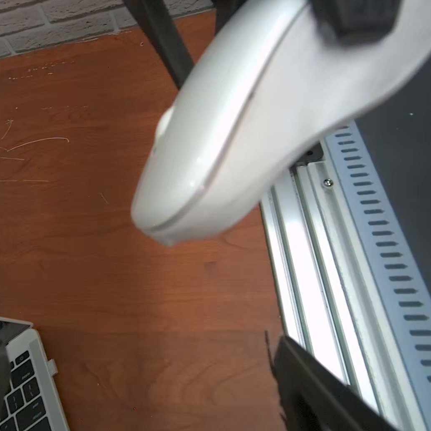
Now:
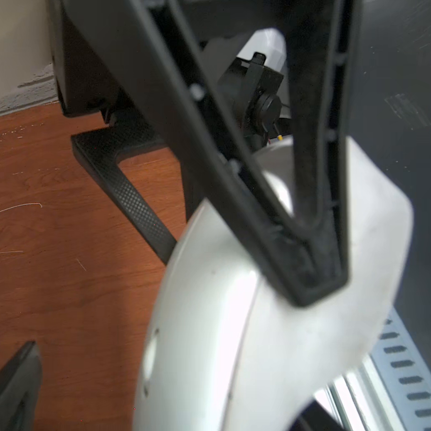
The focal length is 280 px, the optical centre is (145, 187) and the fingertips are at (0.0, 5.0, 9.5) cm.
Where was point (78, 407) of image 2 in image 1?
[93, 319]
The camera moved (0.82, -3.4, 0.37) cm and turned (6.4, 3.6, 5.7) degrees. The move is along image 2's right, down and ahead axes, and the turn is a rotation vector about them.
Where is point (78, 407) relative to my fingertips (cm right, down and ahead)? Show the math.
In image 1: (93, 319)
Lens distortion: small, but non-square pixels can throw off triangulation
Depth ≈ 29.4 cm
Right of the camera ≈ -7.1 cm
Down from the camera ≈ 21.7 cm
From the fingertips = (right, down, depth) - fingertips = (-7.1, 21.7, 29.4) - (0.0, 5.0, 9.5) = (-7.1, 16.7, 19.9) cm
Would the fingertips close on that exact spot? no
